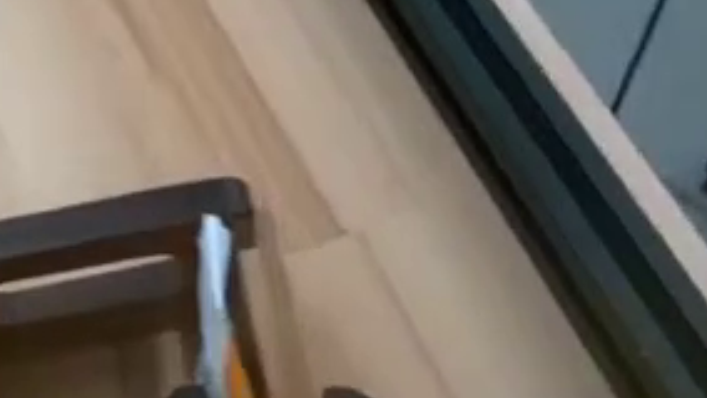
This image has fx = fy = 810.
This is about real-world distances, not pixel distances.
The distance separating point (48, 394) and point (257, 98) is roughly 9.8 cm.
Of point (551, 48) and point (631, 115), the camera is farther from point (631, 115).
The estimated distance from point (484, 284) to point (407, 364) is 2.9 cm.
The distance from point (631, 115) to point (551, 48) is 105.8 cm.
